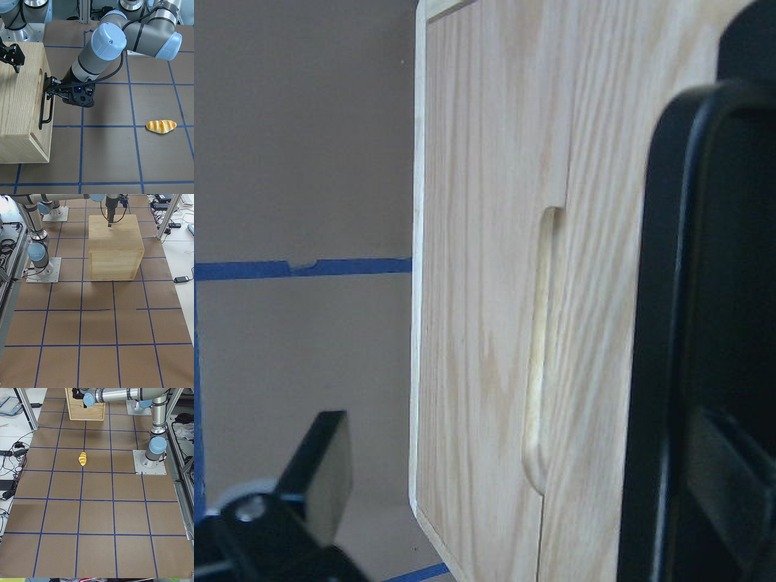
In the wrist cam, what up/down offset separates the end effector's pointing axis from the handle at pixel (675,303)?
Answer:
Up by 4.0 centimeters.
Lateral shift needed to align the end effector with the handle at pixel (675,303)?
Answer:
Right by 3.5 centimeters.
